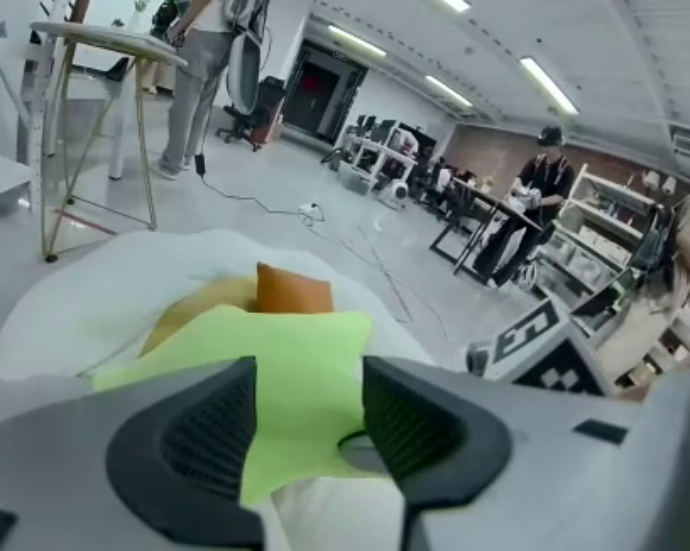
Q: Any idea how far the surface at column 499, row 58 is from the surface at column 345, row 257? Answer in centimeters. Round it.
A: 382 centimeters
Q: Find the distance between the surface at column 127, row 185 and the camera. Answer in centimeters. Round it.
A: 101 centimeters
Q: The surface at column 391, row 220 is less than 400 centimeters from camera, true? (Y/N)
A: Y
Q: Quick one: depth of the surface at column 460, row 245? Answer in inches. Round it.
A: 146 inches
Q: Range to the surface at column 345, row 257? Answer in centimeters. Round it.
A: 154 centimeters
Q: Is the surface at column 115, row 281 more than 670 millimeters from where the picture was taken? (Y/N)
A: N
